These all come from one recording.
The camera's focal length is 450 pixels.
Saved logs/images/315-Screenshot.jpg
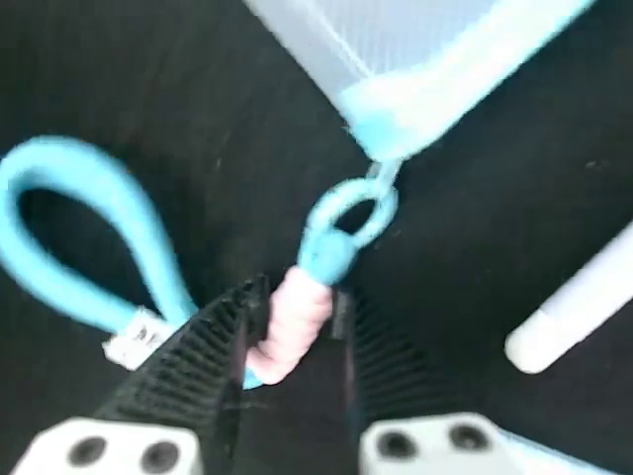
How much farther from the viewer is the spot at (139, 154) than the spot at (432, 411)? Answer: 1.3 inches
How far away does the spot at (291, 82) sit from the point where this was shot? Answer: 4.3 inches
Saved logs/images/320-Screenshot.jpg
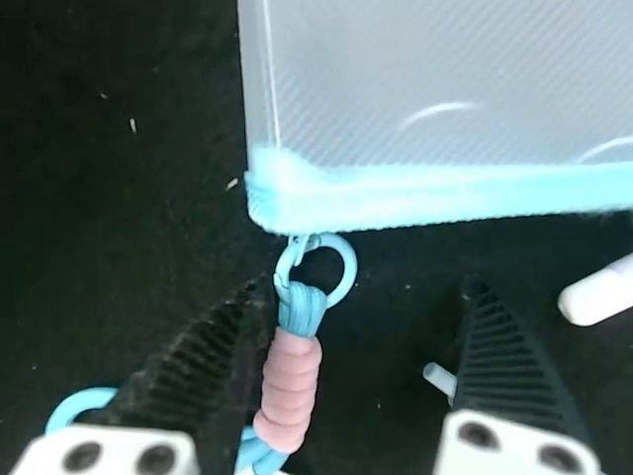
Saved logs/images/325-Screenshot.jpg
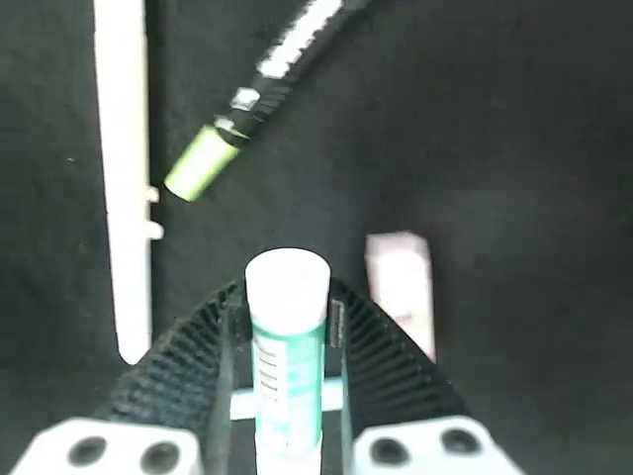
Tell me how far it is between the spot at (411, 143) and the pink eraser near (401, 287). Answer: 2.1 inches
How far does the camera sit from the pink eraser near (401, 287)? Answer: 6.4 inches
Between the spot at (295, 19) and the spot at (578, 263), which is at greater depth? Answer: The spot at (578, 263)
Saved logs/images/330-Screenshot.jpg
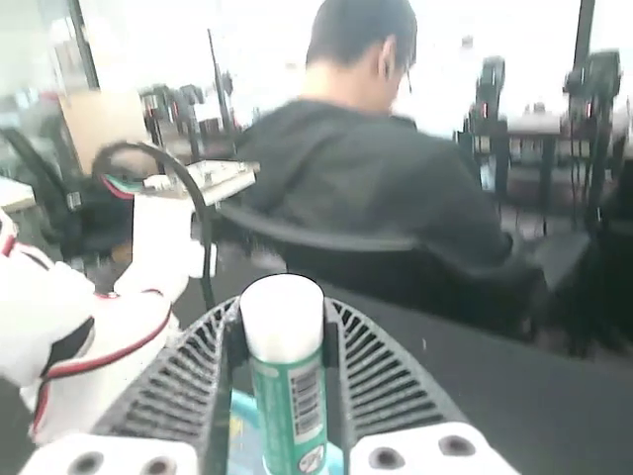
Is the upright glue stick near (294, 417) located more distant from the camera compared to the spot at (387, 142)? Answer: No
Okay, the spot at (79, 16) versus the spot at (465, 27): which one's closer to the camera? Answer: The spot at (465, 27)
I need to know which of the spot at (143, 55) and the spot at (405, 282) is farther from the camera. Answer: The spot at (143, 55)
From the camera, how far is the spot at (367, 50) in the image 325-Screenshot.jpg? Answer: 5.1 inches
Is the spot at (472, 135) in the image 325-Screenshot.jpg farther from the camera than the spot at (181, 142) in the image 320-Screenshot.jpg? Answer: Yes
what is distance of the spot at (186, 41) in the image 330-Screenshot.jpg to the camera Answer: 111.9 inches
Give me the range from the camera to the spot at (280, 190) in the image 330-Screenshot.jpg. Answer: 25.8 inches
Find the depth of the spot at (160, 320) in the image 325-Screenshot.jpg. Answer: 7.5 inches
